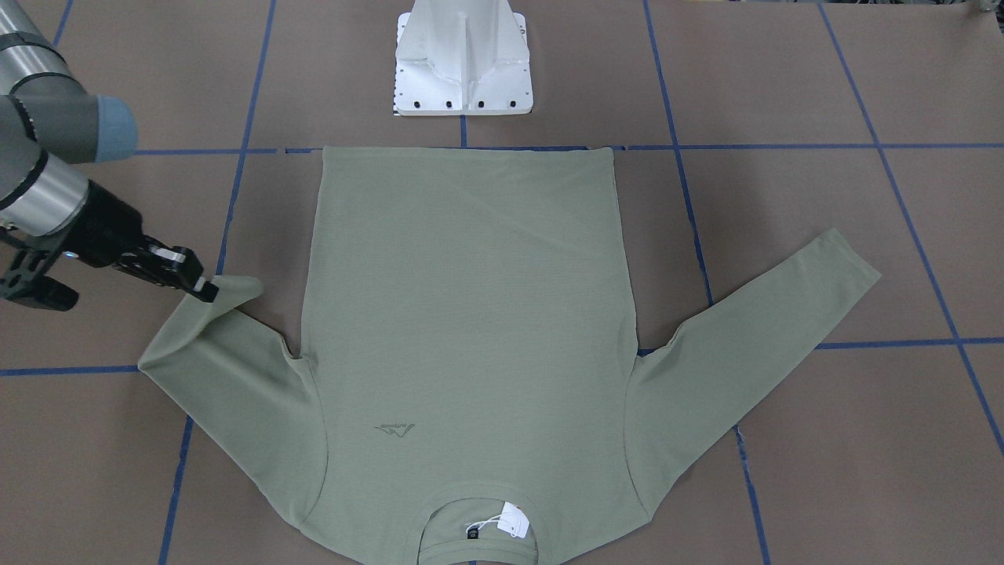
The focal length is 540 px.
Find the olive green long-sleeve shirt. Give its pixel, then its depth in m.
(475, 382), 0.810 m
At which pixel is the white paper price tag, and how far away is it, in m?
(513, 521), 0.737 m
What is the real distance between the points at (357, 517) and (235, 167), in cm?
63.8
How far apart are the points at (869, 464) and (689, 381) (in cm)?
27.8
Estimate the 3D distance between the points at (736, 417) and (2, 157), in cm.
90.9
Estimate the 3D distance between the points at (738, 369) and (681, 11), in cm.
80.9
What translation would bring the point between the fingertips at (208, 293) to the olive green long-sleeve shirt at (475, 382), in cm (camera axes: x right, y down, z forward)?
33.4, 13.4, 12.1
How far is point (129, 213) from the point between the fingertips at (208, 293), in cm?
14.5
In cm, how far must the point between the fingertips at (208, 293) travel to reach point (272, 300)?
16.9
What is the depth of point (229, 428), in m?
0.78
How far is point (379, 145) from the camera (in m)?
1.00
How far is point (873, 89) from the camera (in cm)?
111.8
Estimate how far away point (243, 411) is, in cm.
78.4
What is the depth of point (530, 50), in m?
1.07
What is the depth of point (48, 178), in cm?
49.0
